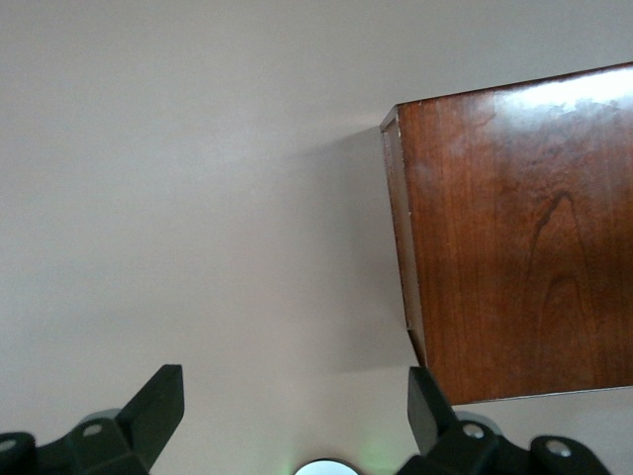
1. Estimate the real-world distance between pixel (564,193) and the box at (514,237). Give it in centimetres.
6.5
2. For this image, is the camera closer to the box at (514,237) or not, when compared with pixel (314,435)? (Y/N)
Y.
3. I want to know how far pixel (592,265) is from the camera. Give it in centimetres.
40.1
4. What's nearer the camera in this picture, pixel (460,290) or pixel (380,126)?
pixel (460,290)
5. depth check: pixel (561,227) vs pixel (385,444), which is farther
pixel (385,444)
